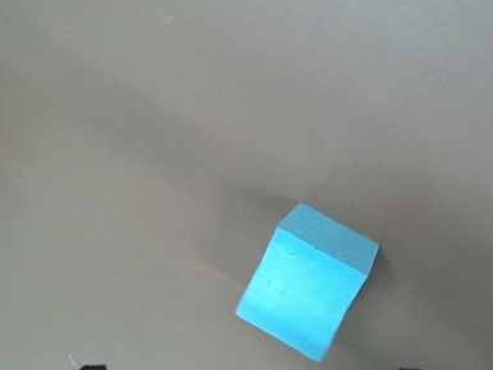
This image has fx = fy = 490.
<question>How big is the block at x=316, y=265 along its longest side? I need it in centimetres.</question>
<answer>8</answer>
<question>Quick check: the block at x=316, y=265 wider than 9 cm? Return a boolean.</question>
<answer>False</answer>
<question>Work out how far the block at x=316, y=265 is from the camera's viewpoint. I need it in centimetres.</question>
<answer>27</answer>
